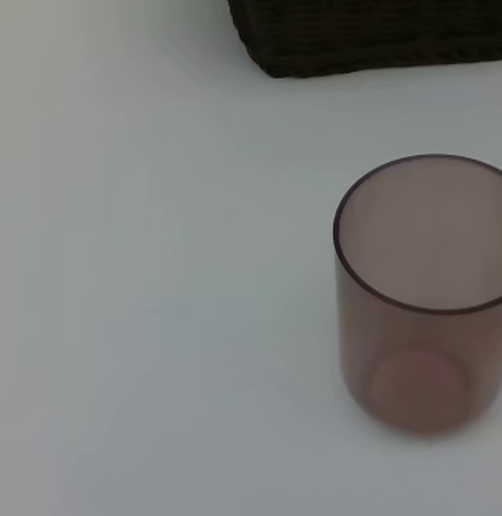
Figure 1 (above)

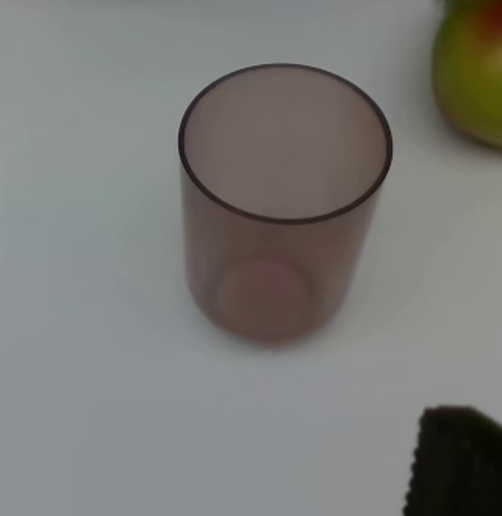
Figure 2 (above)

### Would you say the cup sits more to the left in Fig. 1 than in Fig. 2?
no

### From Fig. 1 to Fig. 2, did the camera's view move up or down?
down

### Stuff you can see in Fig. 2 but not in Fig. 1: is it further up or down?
down

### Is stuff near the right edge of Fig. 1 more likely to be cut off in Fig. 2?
no

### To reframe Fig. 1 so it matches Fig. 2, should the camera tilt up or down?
down

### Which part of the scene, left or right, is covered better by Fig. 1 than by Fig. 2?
left

